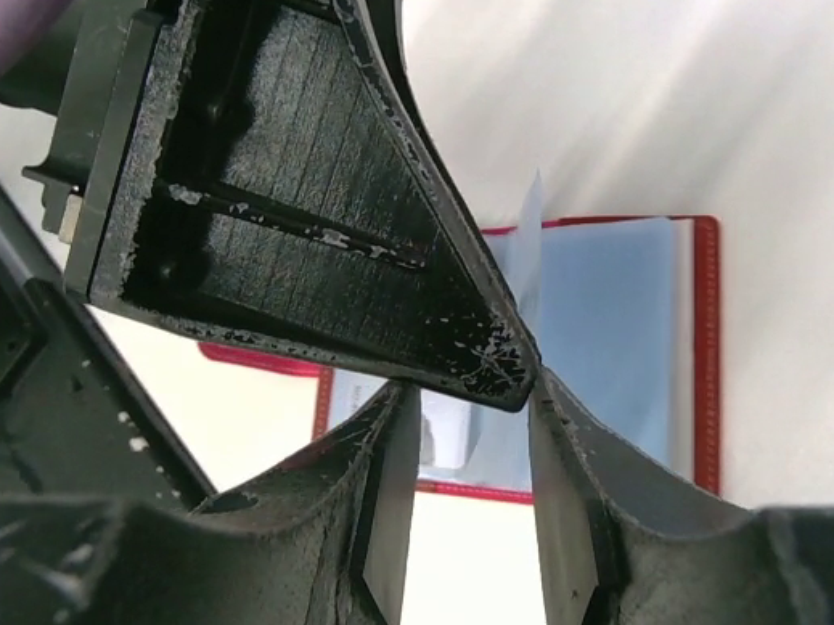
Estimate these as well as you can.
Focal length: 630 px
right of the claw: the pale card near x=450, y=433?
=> no
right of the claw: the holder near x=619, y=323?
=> yes
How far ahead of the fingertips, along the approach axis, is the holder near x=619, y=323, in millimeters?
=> 54 millimeters
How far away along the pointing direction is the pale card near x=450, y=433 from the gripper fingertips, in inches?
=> 1.3 inches
